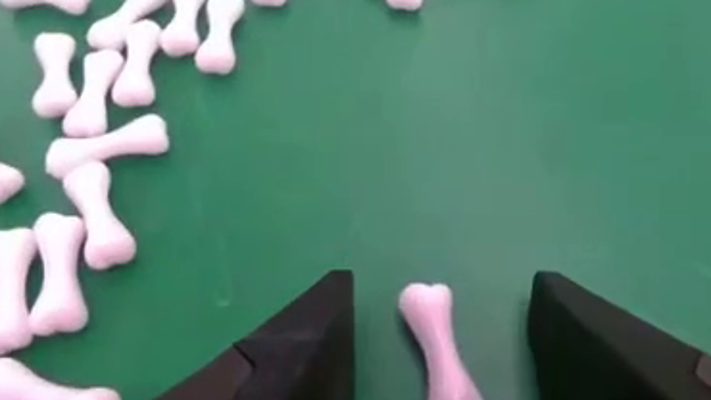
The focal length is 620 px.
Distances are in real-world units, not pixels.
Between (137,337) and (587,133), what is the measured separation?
98mm

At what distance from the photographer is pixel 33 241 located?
123 mm

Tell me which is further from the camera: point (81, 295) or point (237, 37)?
point (237, 37)

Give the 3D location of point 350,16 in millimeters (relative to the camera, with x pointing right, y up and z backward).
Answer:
(-1, 46, -157)

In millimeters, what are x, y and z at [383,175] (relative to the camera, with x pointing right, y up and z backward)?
(6, 5, -129)

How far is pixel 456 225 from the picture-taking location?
12.1cm

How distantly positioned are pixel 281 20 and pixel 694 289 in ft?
0.369

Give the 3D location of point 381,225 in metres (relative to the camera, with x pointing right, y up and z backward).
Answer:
(0.005, -0.005, -0.123)

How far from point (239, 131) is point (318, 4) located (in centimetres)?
4.4

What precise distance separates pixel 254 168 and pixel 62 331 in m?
0.048

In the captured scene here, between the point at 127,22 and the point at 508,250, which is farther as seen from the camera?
the point at 127,22

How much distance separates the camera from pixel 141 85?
5.69 inches

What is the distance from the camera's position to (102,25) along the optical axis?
155 mm

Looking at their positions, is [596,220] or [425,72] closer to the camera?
[596,220]

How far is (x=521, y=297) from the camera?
11.2 cm

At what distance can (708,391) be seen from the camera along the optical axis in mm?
62

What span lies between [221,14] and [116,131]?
0.138 ft

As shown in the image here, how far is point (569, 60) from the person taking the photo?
0.143 meters

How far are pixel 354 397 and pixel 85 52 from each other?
109 mm

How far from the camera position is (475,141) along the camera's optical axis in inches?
5.20

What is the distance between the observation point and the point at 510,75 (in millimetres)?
142
